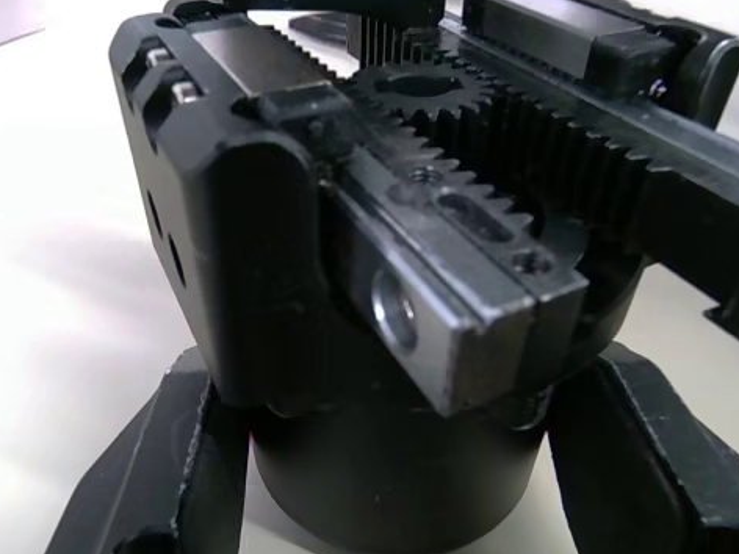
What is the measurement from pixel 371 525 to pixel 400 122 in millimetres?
53

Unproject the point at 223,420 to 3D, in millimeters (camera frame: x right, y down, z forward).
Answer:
(-18, 17, 74)

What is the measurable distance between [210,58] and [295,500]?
0.058 metres

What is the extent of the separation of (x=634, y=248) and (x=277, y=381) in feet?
0.121

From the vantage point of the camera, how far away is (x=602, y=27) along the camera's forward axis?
2.67 inches

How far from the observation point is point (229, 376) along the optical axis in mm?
60

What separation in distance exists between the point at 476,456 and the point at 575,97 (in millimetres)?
42

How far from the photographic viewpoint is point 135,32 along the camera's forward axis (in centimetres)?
7.1

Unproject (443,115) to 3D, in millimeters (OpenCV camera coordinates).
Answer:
(8, -17, 66)

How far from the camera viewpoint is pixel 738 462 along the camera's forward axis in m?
0.063

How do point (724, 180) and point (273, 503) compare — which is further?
point (273, 503)

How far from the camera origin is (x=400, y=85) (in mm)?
71

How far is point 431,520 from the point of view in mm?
82

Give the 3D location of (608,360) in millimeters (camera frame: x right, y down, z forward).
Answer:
(28, 10, 75)

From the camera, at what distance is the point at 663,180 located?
5.6cm

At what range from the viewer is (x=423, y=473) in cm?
7.6

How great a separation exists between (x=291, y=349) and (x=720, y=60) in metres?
0.053

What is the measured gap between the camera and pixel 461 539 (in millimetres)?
90

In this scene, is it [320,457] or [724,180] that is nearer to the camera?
[724,180]

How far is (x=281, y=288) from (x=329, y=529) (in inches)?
1.79
